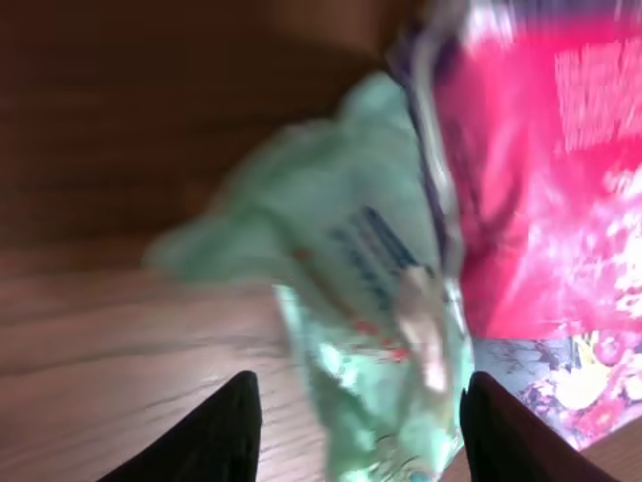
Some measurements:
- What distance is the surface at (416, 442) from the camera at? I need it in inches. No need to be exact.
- About 5in from the camera.
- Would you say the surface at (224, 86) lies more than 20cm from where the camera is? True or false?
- False
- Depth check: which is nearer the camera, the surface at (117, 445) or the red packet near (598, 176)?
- It's the red packet near (598, 176).
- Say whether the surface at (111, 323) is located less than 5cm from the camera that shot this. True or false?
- False
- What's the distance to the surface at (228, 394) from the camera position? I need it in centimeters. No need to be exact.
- Looks like 8cm.
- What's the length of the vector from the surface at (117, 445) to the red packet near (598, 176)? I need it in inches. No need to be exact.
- My estimate is 6in.
